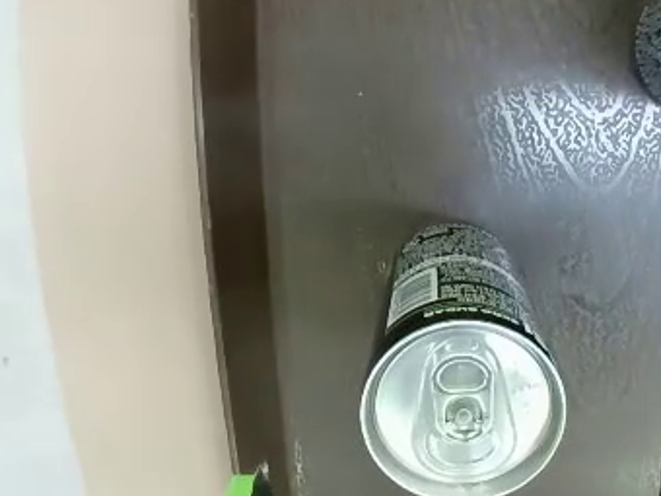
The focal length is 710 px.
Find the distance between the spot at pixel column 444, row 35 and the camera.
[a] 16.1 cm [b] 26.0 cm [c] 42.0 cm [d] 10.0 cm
b
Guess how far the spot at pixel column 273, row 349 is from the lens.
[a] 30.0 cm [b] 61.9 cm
a
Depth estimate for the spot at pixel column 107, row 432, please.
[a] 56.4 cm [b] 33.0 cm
b
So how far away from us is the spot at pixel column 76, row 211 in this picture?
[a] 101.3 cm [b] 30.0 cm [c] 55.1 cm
b
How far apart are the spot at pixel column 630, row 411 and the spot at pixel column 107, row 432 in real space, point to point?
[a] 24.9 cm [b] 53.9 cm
a
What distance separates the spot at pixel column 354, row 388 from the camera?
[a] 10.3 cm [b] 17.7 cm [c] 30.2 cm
c
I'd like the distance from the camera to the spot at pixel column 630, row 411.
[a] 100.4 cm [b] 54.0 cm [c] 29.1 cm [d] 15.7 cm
c
